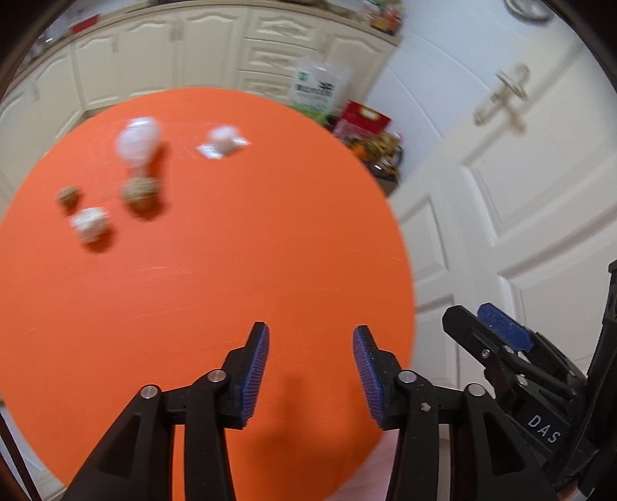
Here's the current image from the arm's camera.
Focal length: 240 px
whether pixel (190, 322) is farther from the viewer than pixel (408, 225)
(yes/no) Answer: No.
I need the actual distance from pixel (436, 396) to pixel (413, 226), not the on-screen one. In centimeters, please. Digits only. Answer: 75.4
Looking at this photo, is pixel (413, 226) or pixel (436, 396) farther from where the picture was taken? Answer: pixel (413, 226)
How far from the camera would you say pixel (419, 222) is in centimeters? Digits only. Answer: 70.6
From this vantage point, how far off is pixel (293, 348) in centimeters? Digits only. Answer: 20.2
How long would a straight line from pixel (293, 348) to pixel (408, 225) be in centimeters? Digits only. Answer: 68.8
